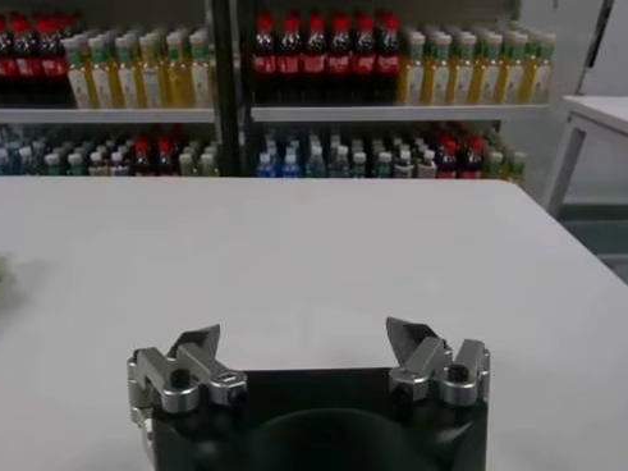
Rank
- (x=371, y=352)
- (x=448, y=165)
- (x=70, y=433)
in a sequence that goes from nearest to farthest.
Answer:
1. (x=70, y=433)
2. (x=371, y=352)
3. (x=448, y=165)

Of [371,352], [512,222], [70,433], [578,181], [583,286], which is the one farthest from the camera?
[578,181]

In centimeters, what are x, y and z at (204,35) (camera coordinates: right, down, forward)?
(-31.5, -57.1, 119.9)

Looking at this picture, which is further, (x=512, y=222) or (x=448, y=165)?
(x=448, y=165)

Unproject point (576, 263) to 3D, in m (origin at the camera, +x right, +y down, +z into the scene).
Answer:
(0.269, 0.028, 0.446)

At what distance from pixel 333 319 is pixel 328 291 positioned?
0.039 metres

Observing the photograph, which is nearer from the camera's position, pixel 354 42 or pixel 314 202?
pixel 314 202

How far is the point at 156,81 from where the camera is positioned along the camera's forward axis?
1.212 meters

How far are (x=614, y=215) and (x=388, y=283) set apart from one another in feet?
7.356

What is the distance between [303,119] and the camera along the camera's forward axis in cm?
125.4

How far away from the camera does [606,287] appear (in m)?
0.413

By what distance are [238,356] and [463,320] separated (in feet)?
0.628

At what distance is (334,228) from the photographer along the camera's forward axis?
496 mm

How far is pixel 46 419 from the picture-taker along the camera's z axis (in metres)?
0.267

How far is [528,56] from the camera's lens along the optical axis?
1225mm

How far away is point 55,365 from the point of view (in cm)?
30.5

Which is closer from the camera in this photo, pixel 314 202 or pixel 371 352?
pixel 371 352

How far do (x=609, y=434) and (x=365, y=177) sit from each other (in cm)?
112.9

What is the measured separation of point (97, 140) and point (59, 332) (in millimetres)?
1319

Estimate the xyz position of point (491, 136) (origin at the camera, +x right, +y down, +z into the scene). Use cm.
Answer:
(60.8, -34.0, 148.5)

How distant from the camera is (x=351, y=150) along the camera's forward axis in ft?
4.775

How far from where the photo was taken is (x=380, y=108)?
48.74 inches

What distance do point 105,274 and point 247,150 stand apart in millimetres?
892
